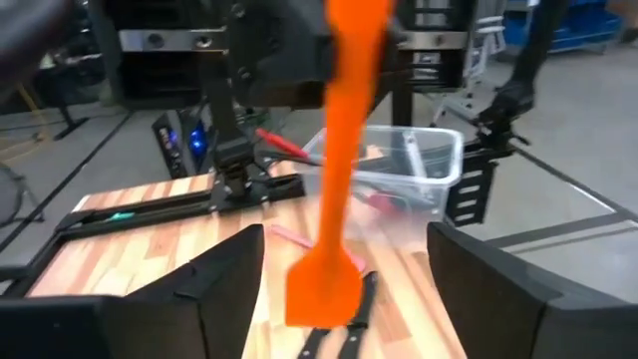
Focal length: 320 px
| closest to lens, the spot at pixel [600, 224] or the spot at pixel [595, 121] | the spot at pixel [600, 224] |
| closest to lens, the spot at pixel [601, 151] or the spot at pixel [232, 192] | the spot at pixel [232, 192] |
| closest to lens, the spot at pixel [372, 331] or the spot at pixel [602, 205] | the spot at pixel [372, 331] |
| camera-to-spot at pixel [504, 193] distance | 2.07 meters |
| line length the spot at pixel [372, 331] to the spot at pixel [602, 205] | 2.14 meters |
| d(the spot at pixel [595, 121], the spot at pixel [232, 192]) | 3.31 meters |
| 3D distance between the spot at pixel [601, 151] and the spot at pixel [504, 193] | 0.95 meters |
